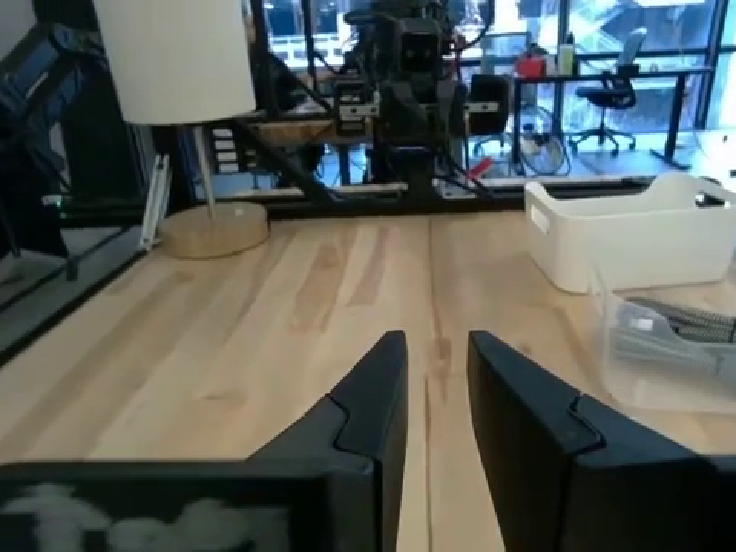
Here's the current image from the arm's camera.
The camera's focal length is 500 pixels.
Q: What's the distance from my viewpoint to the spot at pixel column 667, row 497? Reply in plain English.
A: It's 4.3 cm away.
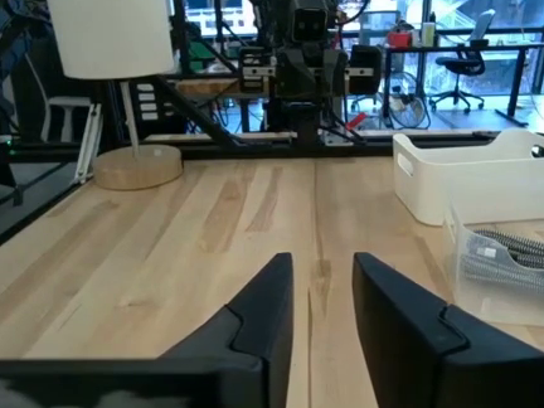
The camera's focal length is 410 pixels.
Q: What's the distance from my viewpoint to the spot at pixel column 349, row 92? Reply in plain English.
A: It's 54.8 cm away.
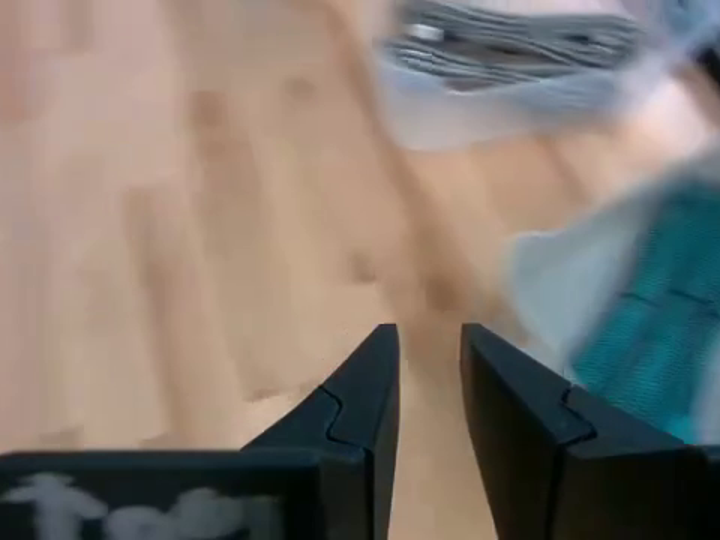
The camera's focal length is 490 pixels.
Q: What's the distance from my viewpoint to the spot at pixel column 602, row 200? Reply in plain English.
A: It's 30.2 cm away.
